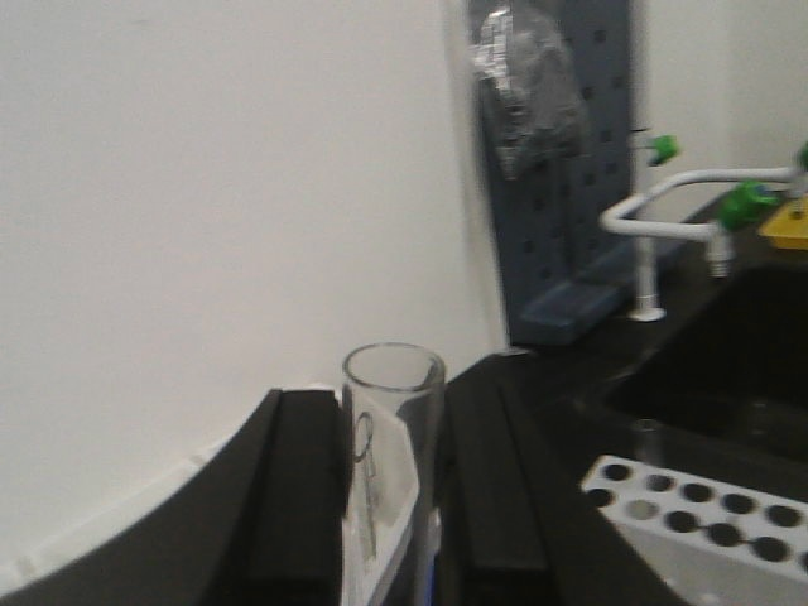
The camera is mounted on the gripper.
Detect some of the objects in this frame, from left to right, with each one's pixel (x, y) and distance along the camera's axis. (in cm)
- crumpled clear plastic bag: [534, 110], 81.6 cm
- dark gray pegboard: [562, 273], 102.7 cm
- white lab faucet: [617, 219], 84.1 cm
- black sink: [736, 374], 105.8 cm
- yellow plastic object: [788, 229], 113.0 cm

